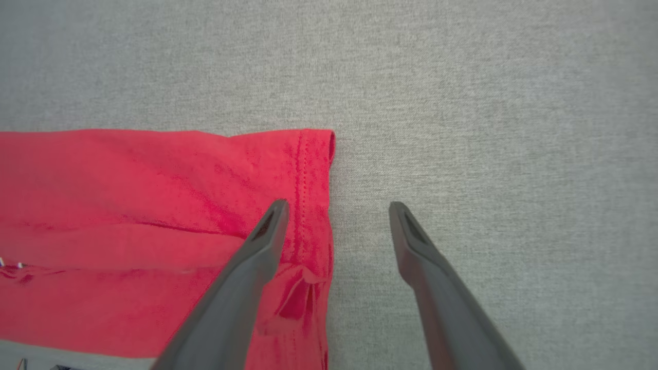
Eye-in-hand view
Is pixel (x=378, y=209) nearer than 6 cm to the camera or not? no
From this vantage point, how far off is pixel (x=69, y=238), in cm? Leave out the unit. 14.6
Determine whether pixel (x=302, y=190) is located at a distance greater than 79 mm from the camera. yes
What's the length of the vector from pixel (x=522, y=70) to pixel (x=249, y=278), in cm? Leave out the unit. 16.9
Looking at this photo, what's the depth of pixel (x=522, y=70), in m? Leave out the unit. 0.134
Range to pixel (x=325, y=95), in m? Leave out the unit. 0.146
